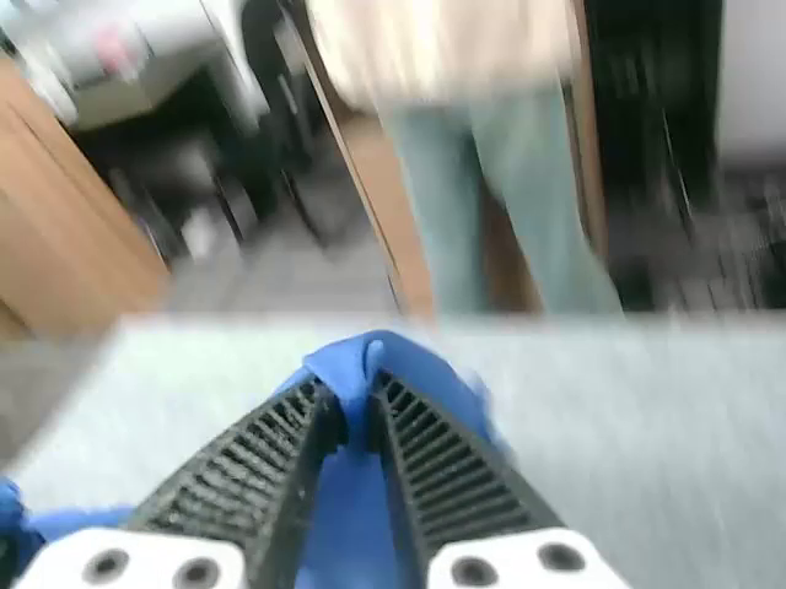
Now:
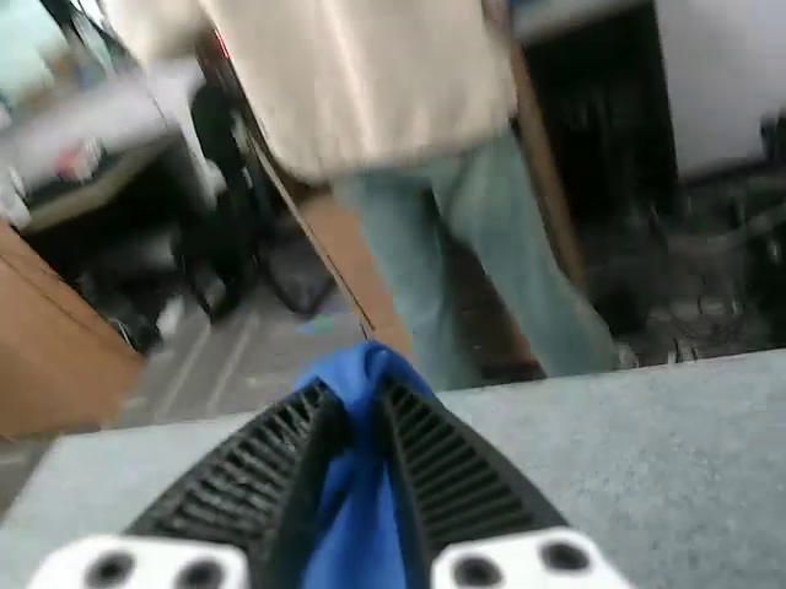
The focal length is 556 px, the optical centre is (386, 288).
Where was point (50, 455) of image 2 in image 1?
[115, 331]
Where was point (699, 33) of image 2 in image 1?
[758, 24]
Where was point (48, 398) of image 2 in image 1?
[80, 291]
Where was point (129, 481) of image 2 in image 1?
[189, 359]
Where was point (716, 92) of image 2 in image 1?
[764, 85]
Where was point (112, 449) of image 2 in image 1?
[173, 332]
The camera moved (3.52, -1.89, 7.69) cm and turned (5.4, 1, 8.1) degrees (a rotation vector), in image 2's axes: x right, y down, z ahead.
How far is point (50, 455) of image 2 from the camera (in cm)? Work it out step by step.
In image 1: (115, 331)
Lens distortion: small
Without the rotation = (115, 331) rotated by (-5.4, -1, -8.1) degrees = (111, 424)
Disparity in x = 111 - 50 = 61 px
Pixels from centre = 111 - 386 = -275 px
Depth = (focal length · move right - pixels from centre · move ahead) / disparity = (556 · 3.52 - (-275) · 7.69) / 61 = (1957.12 - (-2114.75)) / 61 = 4071.87 / 61 = 66.8 cm
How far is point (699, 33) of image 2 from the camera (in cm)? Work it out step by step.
In image 1: (758, 24)
Lens distortion: small
Without the rotation = (758, 24) rotated by (-5.4, -1, -8.1) degrees = (694, 42)
Disparity in y = 42 - 33 = 9 px, too small to triangulate
Estimated depth ≈ 129.3 cm
